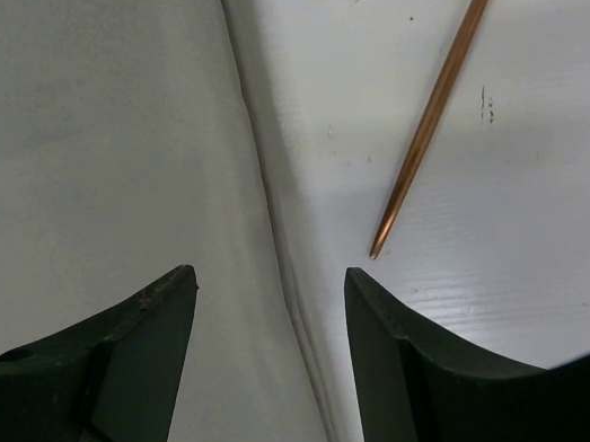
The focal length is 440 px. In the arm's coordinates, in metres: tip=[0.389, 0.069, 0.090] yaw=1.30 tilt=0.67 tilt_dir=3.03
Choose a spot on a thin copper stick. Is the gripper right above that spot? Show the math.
Thin copper stick: pixel (436, 105)
Spot straight below the gripper: (293, 228)
Gap right in the image ≈ 0.064 m
Gap up in the image ≈ 0.059 m
Image right, in the arm's axes = (cos(yaw), sin(yaw)) = (cos(1.30), sin(1.30)) = (0.267, 0.964)
Image up, in the arm's axes = (-sin(yaw), cos(yaw)) = (-0.964, 0.267)
Move = gap right × image right + gap up × image up = 0.064 × (0.267, 0.964) + 0.059 × (-0.964, 0.267) = (-0.040, 0.077) m
Target = tip + move = (0.389, 0.069) + (-0.040, 0.077) = (0.349, 0.146) m
Length of the move = √((-0.040)² + 0.077²) = 0.087 m
Lined up (within 0.02 m)? 0.087 ≥ 0.02, so no
